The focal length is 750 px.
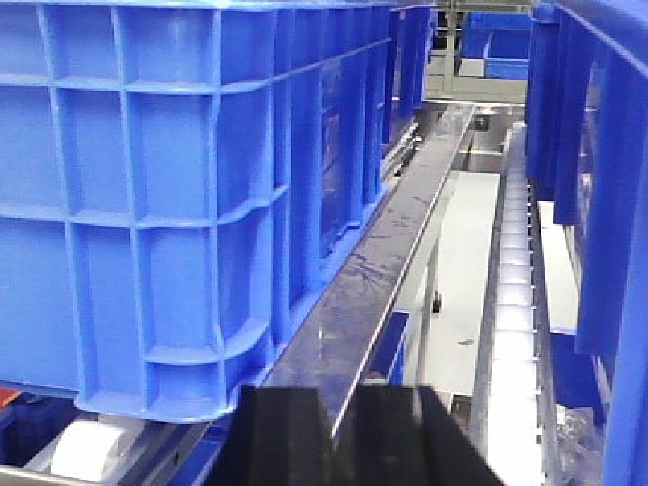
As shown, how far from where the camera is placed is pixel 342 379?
31.4cm

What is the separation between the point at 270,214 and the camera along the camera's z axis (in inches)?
12.30

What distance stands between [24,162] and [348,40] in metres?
0.216

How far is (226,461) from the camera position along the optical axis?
93 millimetres

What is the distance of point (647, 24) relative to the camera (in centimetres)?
21.3

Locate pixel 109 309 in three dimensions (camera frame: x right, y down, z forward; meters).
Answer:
(-0.082, 0.026, 0.292)

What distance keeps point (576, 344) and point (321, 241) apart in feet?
0.503

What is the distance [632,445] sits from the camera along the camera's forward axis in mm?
252

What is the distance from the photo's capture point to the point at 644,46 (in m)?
0.210

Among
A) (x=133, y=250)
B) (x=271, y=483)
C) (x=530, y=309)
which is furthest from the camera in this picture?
(x=530, y=309)

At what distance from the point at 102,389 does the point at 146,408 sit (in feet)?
0.076

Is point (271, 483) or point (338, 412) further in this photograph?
point (338, 412)

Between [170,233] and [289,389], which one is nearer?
[289,389]

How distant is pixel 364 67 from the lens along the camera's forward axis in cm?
50.4

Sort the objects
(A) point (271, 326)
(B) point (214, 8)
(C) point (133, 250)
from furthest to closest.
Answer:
(A) point (271, 326) → (C) point (133, 250) → (B) point (214, 8)

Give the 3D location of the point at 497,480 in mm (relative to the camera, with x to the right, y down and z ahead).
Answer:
(20, 28, 88)

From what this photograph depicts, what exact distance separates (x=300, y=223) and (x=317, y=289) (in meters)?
0.042

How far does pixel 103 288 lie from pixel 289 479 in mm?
217

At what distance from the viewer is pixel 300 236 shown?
38.0cm

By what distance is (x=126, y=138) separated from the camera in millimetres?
261

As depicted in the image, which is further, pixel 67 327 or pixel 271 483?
pixel 67 327

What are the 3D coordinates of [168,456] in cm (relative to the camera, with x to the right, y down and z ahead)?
(-6.8, 9.5, 33.5)

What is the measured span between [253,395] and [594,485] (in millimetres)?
230
